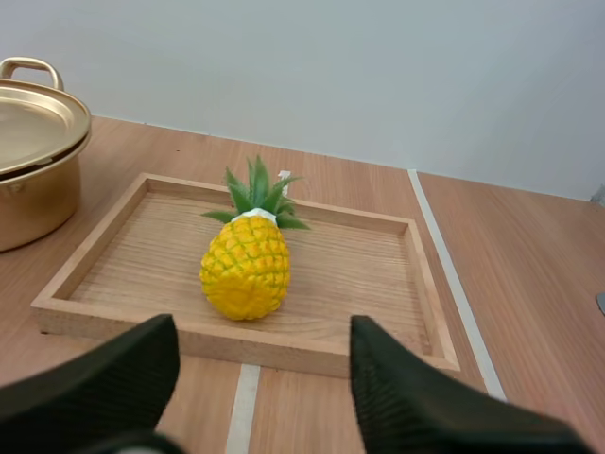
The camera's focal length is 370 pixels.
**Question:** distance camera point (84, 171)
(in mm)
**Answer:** Roughly 367 mm from the viewpoint.

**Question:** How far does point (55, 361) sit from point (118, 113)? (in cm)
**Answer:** It's about 34.6 cm.

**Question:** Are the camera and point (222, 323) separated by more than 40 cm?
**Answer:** No.

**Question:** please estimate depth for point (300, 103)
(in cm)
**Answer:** Somewhere near 44.2 cm.

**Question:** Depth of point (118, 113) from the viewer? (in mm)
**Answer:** I'd estimate 461 mm.

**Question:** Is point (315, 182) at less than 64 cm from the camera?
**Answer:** Yes.

